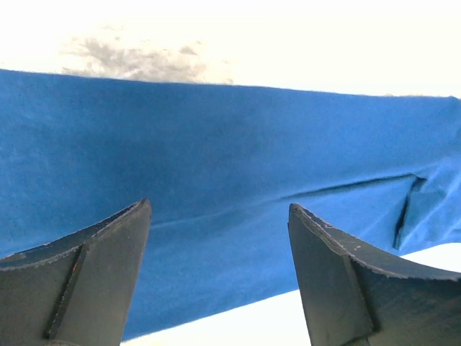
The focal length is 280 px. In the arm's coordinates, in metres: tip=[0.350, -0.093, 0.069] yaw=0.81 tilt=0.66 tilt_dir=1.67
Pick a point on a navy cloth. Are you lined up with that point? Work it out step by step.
Navy cloth: at (221, 156)
Where the gripper would land if lowered vertically: (185, 172)
Error right in the image ≈ 0.027 m
Error up in the image ≈ 0.008 m
Image right, in the arm's axes = (cos(yaw), sin(yaw)) = (cos(0.81), sin(0.81)) = (0.689, 0.724)
Image up, in the arm's axes = (-sin(yaw), cos(yaw)) = (-0.724, 0.689)
Move = error right * image right + error up * image up = 0.027 * (0.689, 0.724) + 0.008 * (-0.724, 0.689) = (0.013, 0.025) m
Target = tip + move = (0.350, -0.093) + (0.013, 0.025) = (0.363, -0.068) m
Length of the move = sqrt(0.013^2 + 0.025^2) = 0.028 m
Lined up (within 0.02 m)? 0.028 >= 0.02, so no
